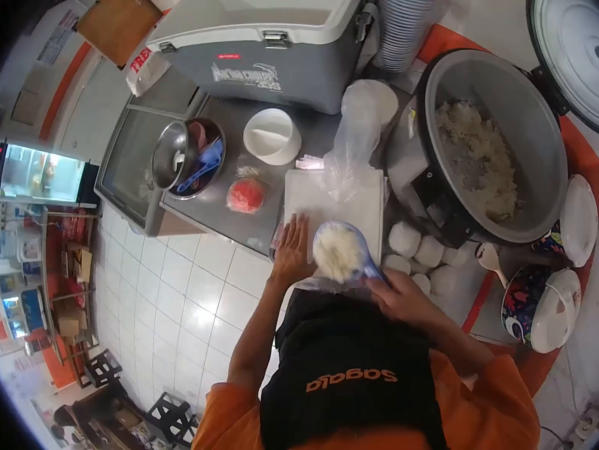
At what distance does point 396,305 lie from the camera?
30.9 centimetres

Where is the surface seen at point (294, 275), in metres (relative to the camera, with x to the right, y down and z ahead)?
(-0.013, 0.115, 0.521)

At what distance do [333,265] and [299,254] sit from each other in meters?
0.168

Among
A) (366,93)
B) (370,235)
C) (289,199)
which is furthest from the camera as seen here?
(289,199)

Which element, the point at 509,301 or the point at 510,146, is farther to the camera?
the point at 509,301

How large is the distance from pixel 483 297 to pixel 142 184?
130.3 centimetres

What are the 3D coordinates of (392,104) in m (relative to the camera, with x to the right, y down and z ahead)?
(0.209, -0.278, 0.445)

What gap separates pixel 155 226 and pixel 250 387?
0.644m

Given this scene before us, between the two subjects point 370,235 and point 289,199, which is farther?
point 289,199

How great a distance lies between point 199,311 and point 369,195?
5.225 feet

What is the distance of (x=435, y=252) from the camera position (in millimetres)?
518

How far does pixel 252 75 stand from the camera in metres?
0.451

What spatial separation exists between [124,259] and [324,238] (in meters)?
2.218

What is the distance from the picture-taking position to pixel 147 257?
1.657 m

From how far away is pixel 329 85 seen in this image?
0.438 metres

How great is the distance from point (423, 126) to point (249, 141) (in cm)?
40.4

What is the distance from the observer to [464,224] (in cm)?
26.9

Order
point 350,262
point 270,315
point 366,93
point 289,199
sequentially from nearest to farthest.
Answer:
point 350,262, point 366,93, point 270,315, point 289,199

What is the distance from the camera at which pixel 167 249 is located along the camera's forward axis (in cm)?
161.0

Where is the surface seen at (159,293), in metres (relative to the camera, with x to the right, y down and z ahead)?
(-1.212, 0.577, 1.643)

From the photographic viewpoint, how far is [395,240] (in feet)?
1.744

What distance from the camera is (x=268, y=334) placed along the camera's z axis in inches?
17.90

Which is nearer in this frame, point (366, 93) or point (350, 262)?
point (350, 262)
